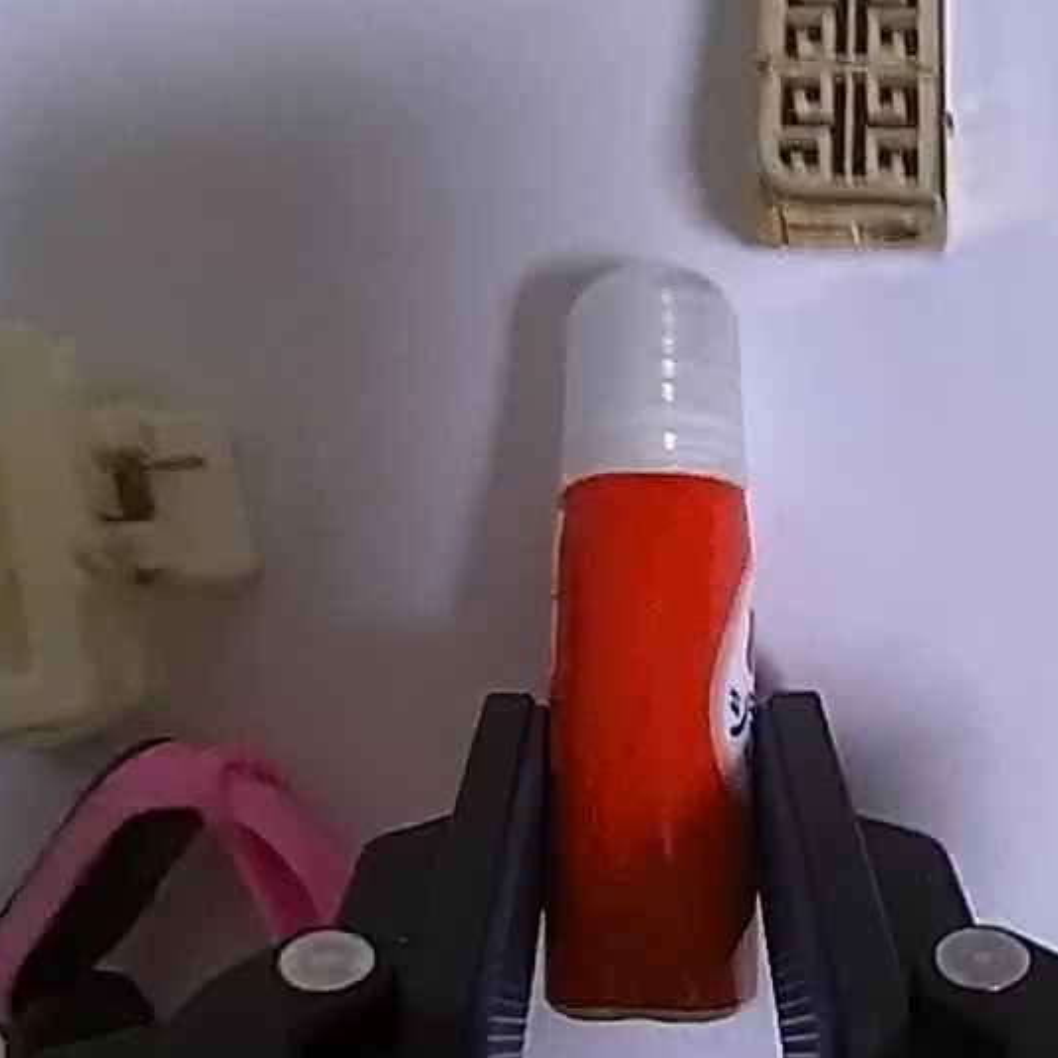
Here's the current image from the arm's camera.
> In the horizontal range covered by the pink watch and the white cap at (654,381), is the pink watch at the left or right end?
left
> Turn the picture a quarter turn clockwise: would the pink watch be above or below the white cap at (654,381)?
above
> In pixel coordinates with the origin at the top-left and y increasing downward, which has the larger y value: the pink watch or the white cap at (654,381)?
the pink watch
